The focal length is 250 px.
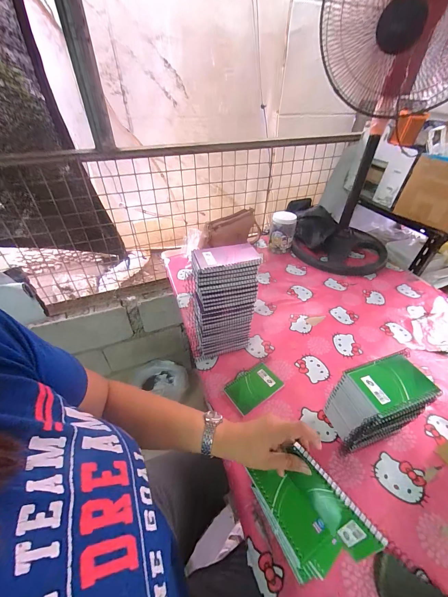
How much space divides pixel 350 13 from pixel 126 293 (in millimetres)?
1198

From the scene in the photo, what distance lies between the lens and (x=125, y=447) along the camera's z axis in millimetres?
276

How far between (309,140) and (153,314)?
1.035 meters

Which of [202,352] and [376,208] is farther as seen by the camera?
[376,208]

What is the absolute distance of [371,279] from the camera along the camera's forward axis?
949 mm

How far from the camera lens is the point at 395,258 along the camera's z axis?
110.0 centimetres

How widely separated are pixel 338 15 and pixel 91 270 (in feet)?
3.669

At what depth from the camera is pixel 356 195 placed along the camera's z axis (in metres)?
1.054

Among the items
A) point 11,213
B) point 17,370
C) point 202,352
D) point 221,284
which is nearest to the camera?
point 17,370

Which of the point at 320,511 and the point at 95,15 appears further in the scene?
the point at 95,15

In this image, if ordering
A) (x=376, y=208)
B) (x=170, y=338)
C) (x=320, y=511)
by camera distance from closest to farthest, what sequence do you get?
(x=320, y=511)
(x=376, y=208)
(x=170, y=338)

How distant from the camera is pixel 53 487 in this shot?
195 millimetres

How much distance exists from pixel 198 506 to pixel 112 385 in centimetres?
38.1

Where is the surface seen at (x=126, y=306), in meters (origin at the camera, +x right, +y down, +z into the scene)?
(-0.444, 0.038, 1.131)

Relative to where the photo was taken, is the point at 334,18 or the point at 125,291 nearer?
the point at 334,18

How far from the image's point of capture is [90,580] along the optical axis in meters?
0.179

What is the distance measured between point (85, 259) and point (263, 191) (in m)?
0.797

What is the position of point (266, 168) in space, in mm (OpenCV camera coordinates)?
(178, -547, 1048)

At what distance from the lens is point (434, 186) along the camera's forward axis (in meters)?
0.857

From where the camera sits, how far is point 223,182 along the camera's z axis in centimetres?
101.2

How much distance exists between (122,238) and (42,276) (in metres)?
0.334

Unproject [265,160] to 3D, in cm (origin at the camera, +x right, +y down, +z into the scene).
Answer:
(17.1, -57.0, 102.2)

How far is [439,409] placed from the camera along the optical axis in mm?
565
